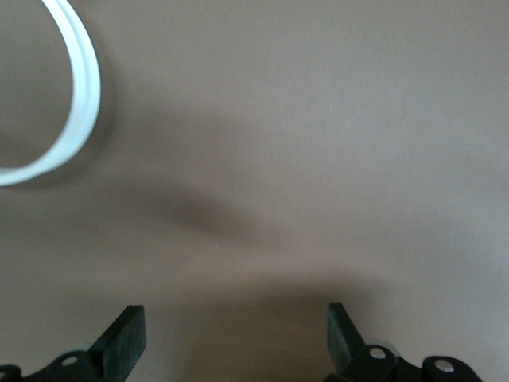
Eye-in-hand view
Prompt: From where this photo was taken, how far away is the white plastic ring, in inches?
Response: ~8.6 inches

